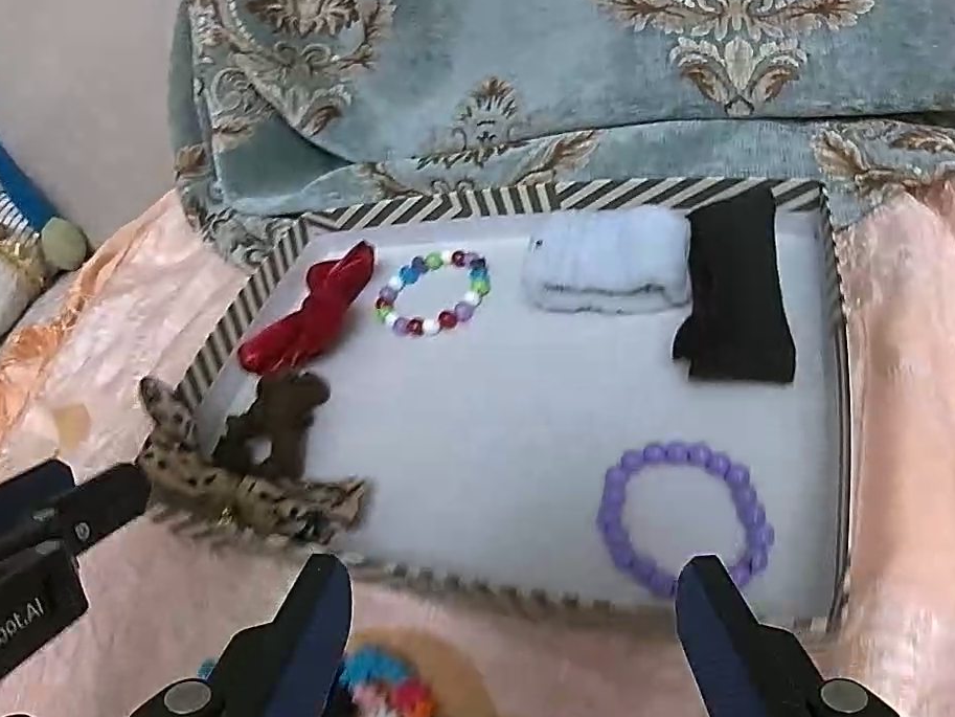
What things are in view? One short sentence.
A striped-edge box holds two beaded bracelets, folded white and black fabric, and red, brown and spotted fabric items, with patterned blue fabric behind it.

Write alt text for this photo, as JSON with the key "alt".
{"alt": "Robot gripper over a shallow striped-edge box holding beaded bracelets and fabric items"}

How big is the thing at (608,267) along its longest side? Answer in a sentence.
I make the thing at (608,267) about 7.8 cm.

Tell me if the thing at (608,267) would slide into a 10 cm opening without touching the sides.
yes

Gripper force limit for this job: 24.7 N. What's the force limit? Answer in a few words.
24.7 N

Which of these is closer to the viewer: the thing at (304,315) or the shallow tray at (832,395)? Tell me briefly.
The shallow tray, by the look of it.

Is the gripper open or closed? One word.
Open

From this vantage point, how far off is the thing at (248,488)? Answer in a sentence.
It's about 28.6 cm away.

